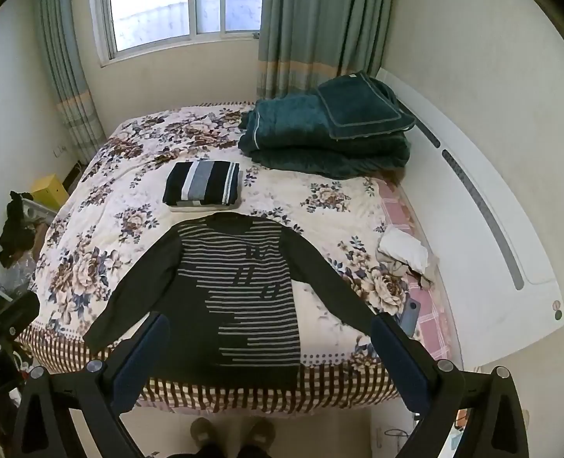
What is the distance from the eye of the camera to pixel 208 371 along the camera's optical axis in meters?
0.349

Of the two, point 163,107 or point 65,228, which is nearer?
point 65,228

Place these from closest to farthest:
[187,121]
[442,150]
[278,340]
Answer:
[278,340]
[442,150]
[187,121]

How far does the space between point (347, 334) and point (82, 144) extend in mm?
1614

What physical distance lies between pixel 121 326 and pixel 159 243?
208mm

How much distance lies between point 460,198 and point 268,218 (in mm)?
511

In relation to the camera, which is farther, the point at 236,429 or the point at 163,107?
the point at 163,107

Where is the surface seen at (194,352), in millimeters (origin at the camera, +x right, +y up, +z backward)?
(-156, -220, -366)

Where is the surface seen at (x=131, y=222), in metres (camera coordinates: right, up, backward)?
(-0.389, 0.022, -0.536)

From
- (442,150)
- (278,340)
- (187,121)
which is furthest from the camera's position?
(187,121)

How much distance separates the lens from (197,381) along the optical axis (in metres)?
0.335

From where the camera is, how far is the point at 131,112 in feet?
3.349

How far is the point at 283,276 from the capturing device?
483mm

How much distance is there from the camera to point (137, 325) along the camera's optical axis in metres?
0.375

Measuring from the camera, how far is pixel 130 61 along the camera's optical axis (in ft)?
2.613

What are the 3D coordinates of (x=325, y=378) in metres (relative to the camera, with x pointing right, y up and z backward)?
(0.081, -0.266, -0.364)

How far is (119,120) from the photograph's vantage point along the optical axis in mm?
1040

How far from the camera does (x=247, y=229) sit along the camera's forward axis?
1.814ft

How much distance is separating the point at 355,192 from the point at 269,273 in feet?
1.182

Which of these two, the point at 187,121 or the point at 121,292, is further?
the point at 187,121

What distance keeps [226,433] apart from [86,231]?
697 millimetres

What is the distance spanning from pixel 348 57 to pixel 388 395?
1.205 metres

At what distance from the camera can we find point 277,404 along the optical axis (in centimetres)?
33.8
